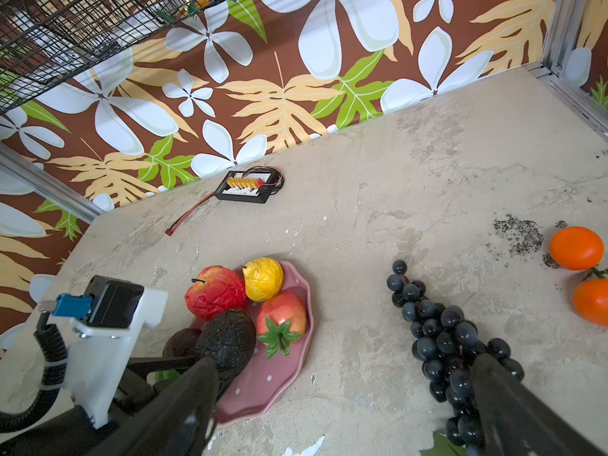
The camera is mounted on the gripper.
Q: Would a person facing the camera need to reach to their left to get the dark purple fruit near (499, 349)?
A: yes
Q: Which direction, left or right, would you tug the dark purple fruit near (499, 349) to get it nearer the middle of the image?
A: left
